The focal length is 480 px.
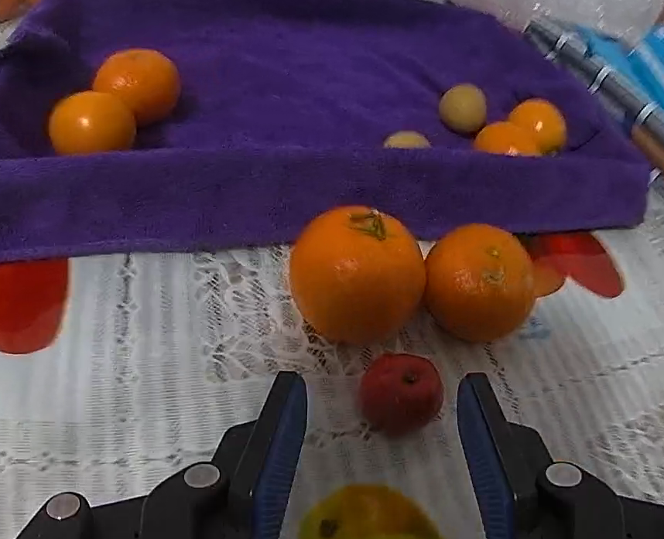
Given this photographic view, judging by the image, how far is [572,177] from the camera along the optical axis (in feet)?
0.649

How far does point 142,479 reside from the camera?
0.371 ft

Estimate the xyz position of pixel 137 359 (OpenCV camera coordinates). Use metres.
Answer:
(-0.060, 0.027, 0.136)

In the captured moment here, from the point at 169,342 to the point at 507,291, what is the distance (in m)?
0.110

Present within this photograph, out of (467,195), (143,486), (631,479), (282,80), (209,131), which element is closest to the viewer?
(143,486)

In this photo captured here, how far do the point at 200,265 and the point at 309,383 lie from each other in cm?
5.8

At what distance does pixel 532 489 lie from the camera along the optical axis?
0.070 m

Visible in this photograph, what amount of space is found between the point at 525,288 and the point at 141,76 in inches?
6.90

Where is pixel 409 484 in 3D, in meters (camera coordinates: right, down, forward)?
(0.021, 0.063, 0.127)

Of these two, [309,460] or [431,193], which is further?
[431,193]

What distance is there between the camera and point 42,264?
0.485ft

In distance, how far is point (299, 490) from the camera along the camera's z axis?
0.121 m

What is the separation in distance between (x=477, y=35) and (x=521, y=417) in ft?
0.975

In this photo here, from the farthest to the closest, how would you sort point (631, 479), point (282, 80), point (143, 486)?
point (282, 80)
point (631, 479)
point (143, 486)

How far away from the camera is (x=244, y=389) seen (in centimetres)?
13.8

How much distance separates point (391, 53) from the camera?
302mm

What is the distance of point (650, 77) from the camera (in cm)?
35.1

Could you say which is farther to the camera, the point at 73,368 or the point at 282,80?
the point at 282,80

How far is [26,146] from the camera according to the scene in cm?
15.7

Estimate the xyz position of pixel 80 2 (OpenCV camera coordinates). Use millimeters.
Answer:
(-165, -167, 238)

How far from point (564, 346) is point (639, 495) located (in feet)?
0.225

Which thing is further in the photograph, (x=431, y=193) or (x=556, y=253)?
(x=556, y=253)

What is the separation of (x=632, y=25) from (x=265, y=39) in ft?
1.643
